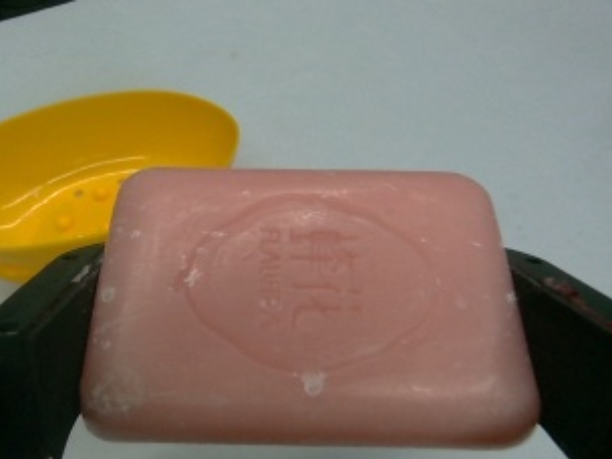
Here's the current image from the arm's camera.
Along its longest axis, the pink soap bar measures 7.4 centimeters.
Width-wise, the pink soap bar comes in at 4.9 centimeters.
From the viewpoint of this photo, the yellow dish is 19.3 centimeters away.
